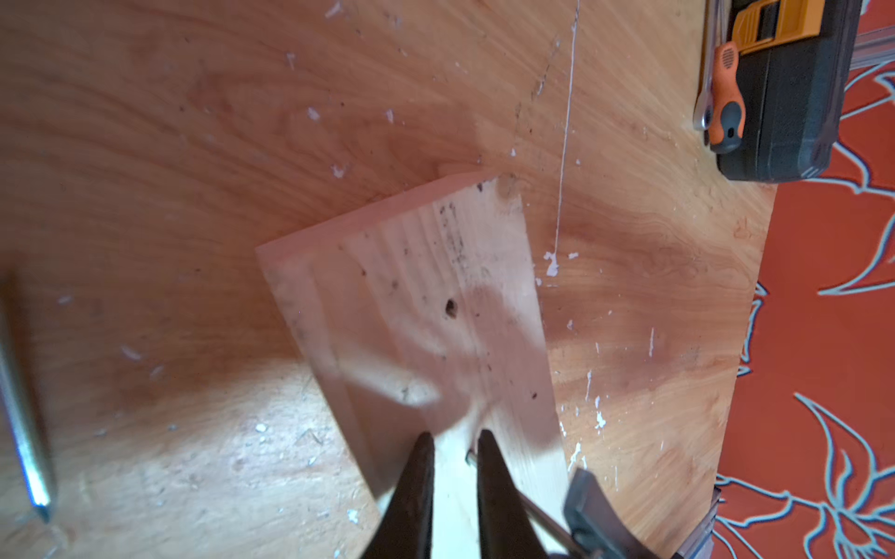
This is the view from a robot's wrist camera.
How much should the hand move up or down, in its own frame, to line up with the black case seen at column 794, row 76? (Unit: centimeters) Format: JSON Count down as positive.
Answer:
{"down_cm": -10.6}
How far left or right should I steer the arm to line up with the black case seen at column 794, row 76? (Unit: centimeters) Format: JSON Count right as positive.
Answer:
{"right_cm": 29.1}
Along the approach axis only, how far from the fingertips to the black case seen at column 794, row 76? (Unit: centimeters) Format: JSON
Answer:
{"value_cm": 24.5}
